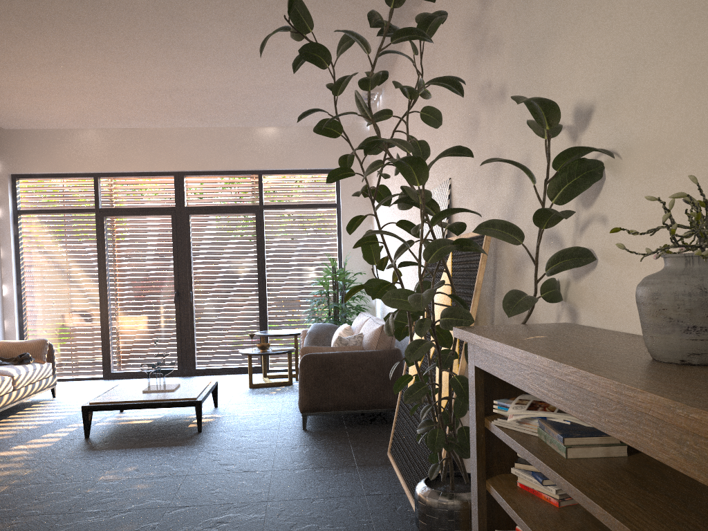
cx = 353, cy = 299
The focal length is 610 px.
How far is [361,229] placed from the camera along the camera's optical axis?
881cm

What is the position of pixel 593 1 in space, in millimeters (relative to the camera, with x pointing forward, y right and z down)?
(2108, 825, -1024)

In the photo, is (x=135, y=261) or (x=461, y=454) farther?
(x=135, y=261)

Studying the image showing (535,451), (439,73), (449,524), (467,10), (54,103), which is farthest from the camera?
(54,103)

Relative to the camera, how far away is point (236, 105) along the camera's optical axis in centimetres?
724

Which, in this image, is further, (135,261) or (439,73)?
(135,261)

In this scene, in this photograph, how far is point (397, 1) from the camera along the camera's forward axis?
2.65 metres

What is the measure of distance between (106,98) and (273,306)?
3520mm

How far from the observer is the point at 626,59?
75.4 inches

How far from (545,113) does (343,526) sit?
238cm

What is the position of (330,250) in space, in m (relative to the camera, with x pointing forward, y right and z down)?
(8.96, -0.35, -0.71)

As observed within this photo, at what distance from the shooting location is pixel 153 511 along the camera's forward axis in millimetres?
3666

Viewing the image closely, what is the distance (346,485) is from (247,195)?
5709 millimetres

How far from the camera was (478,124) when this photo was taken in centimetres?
349

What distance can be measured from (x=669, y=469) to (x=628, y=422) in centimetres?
57

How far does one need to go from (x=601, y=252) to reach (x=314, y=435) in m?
3.64

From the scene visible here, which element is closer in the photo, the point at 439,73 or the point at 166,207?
the point at 439,73

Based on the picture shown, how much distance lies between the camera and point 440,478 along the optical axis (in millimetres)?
3005

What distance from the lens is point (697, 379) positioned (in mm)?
1113

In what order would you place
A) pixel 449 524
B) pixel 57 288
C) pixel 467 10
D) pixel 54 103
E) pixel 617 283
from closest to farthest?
pixel 617 283 < pixel 449 524 < pixel 467 10 < pixel 54 103 < pixel 57 288

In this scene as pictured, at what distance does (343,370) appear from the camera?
5459 mm

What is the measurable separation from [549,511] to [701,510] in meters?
0.66

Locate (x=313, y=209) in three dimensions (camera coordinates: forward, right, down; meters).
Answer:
(8.91, -0.59, -1.30)
